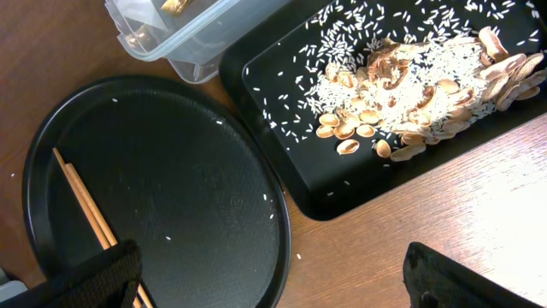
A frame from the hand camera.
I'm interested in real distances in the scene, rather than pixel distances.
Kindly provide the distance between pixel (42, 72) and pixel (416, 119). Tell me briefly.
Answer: Roughly 45.3 cm in a straight line.
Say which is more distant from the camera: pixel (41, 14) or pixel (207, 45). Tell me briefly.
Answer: My answer is pixel (41, 14).
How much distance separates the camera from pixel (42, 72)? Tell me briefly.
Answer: 35.8 cm or so.
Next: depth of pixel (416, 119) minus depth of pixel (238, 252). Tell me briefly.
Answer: I'd say -6.7 cm.
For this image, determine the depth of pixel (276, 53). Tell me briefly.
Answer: Pixel (276, 53) sits about 28.6 cm away.
